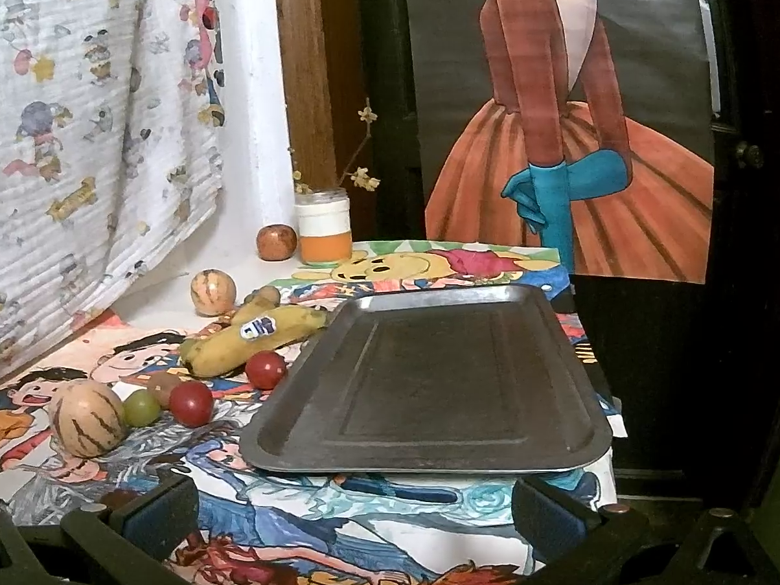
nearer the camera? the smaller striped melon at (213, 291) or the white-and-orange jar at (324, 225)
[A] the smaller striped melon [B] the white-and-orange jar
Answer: [A]
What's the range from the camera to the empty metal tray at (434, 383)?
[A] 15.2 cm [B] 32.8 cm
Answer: [B]
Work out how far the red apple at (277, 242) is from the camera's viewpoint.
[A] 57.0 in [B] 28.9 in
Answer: [B]
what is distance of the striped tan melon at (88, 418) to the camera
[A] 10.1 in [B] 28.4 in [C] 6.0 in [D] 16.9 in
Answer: [A]
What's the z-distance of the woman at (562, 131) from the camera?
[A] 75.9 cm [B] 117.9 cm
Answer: [A]
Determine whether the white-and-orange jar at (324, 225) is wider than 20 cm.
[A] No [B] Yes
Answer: [A]
